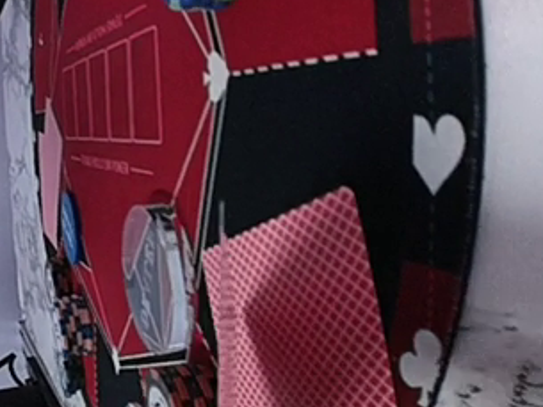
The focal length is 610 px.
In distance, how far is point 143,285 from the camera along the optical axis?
240mm

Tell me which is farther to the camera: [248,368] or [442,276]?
[248,368]

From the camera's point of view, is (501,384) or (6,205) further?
(6,205)

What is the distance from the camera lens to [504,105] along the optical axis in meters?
0.10

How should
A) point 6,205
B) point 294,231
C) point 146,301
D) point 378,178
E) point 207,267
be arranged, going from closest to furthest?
point 378,178 → point 294,231 → point 207,267 → point 146,301 → point 6,205

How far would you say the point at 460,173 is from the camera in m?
0.11

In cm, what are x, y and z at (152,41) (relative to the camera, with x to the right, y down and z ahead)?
(-4.6, -6.3, 23.1)

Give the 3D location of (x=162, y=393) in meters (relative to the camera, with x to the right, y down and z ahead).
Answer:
(-0.037, 0.067, 0.206)

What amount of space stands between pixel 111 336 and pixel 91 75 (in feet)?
0.48

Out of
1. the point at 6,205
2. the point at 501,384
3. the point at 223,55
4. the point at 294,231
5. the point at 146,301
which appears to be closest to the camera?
the point at 501,384

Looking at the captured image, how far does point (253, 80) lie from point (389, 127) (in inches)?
2.23

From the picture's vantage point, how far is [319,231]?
0.14 m

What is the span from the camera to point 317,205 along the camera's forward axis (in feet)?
0.47

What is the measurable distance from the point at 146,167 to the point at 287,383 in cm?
12.1

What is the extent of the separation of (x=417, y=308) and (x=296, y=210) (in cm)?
4.5

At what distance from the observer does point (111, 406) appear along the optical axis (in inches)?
13.89

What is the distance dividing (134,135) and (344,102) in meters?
0.15

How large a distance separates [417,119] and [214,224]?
0.322 ft

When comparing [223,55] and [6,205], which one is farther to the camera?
[6,205]

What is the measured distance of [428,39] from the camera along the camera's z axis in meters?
0.11

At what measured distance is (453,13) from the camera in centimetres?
10.2

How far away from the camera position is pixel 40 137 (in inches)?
18.81

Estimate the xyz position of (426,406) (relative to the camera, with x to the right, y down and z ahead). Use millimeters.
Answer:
(32, 41, 118)
